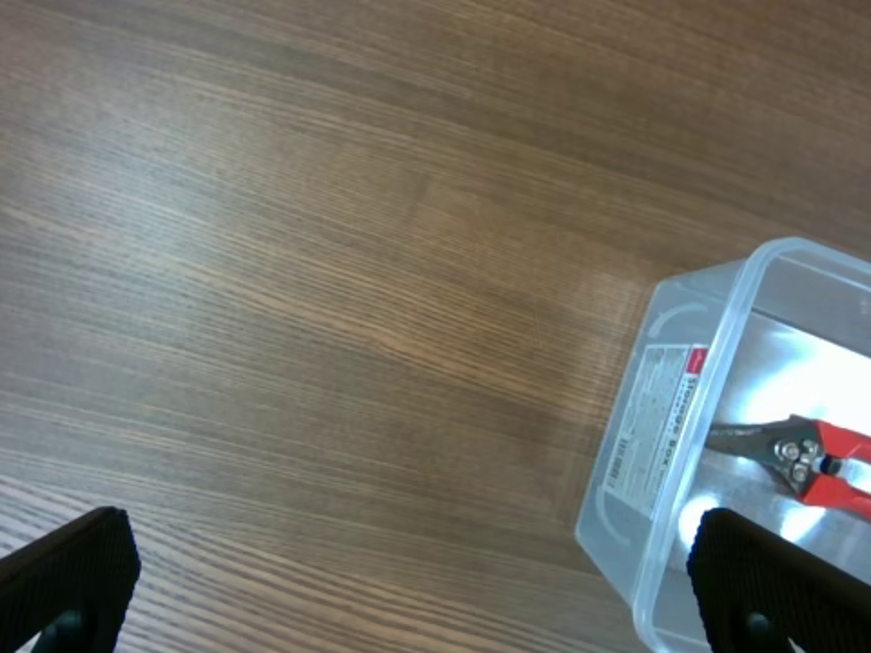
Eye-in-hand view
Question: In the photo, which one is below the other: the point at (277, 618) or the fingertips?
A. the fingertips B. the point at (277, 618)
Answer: B

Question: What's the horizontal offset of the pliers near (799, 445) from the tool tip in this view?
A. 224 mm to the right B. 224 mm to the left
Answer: A

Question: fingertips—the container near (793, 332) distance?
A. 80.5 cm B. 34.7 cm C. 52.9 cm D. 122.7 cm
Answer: B

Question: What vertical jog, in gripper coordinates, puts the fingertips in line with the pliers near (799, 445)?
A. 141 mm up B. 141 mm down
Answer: B

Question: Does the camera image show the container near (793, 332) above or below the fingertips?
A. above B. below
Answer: A

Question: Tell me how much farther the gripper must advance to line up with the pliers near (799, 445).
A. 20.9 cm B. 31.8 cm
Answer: A

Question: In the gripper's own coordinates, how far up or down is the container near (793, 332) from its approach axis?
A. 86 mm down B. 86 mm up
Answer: A

